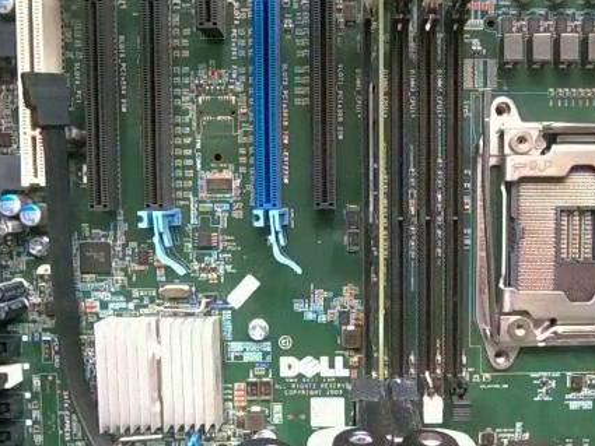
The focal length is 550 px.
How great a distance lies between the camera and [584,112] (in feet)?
0.660

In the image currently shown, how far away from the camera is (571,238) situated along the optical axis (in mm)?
202

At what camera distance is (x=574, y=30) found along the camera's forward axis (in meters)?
0.201

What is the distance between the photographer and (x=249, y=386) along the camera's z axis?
214 mm

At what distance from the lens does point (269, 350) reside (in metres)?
0.214

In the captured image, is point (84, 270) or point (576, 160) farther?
point (84, 270)

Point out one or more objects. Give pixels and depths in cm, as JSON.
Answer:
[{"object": "empty processor socket", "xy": [580, 229], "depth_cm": 20.2}, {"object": "silver heatsink", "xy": [160, 373], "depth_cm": 20.8}]

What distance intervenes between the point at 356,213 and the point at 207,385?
8.4cm

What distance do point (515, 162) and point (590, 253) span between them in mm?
46

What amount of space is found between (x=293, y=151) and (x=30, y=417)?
0.146 meters

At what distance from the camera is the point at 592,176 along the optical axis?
19.9 centimetres

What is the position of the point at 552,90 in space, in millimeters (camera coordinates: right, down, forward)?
(97, -51, 202)

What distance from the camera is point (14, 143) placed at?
21.8cm

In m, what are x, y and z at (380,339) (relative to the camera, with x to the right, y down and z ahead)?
(0.029, 0.040, 0.188)

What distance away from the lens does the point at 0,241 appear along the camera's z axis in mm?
219

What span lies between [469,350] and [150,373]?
0.396 ft
